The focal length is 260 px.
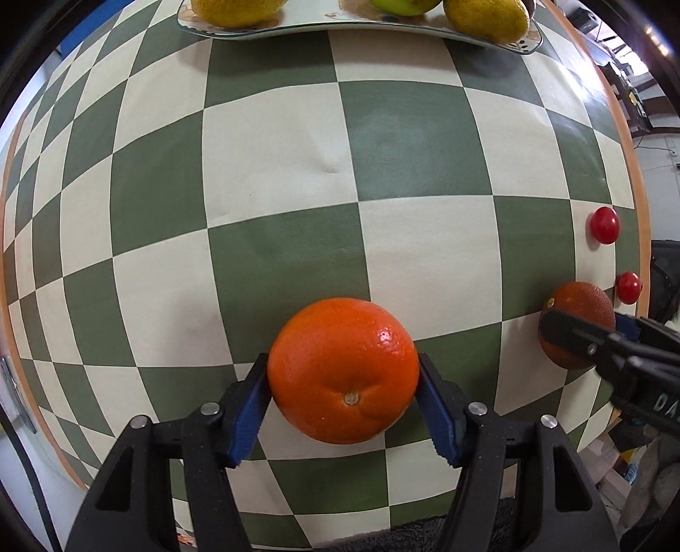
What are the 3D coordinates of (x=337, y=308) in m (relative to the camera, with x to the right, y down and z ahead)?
(-0.002, 0.007, 0.097)

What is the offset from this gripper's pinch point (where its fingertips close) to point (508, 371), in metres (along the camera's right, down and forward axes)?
(0.110, 0.020, 0.009)

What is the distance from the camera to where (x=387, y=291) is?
0.13m

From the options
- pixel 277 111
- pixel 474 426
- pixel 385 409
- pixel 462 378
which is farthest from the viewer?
pixel 462 378

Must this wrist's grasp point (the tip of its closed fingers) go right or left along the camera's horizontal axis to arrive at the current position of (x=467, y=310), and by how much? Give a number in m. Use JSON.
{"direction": "right", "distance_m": 0.070}

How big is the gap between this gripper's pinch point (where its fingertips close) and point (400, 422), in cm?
5.9

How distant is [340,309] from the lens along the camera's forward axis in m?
0.10

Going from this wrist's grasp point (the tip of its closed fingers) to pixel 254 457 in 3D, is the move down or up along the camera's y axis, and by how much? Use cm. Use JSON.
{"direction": "down", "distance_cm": 7.7}

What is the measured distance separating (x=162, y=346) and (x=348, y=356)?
0.387 ft

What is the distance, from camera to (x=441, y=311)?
131 millimetres

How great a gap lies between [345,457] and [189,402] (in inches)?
4.14

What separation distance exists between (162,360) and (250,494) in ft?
0.41

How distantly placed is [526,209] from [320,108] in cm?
13.5

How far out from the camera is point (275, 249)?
0.12 metres

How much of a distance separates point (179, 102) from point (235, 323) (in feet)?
0.47

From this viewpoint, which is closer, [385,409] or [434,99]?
[385,409]

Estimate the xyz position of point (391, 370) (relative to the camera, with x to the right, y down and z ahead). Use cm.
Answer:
(1.8, 3.0, 8.9)

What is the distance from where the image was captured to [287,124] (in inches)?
4.51

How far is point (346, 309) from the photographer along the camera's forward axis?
9.7 cm

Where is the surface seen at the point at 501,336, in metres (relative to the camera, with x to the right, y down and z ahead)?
(0.097, 0.029, 0.136)

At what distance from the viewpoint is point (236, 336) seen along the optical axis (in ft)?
0.42

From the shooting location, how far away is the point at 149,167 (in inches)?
4.42

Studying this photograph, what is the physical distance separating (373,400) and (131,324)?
15.0 centimetres

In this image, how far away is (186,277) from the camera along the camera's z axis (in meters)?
0.12

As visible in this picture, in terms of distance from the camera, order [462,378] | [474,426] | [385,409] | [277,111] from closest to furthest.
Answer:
[474,426] < [385,409] < [277,111] < [462,378]

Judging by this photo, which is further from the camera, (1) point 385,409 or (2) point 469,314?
(2) point 469,314

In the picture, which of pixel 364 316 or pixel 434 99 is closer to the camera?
pixel 364 316
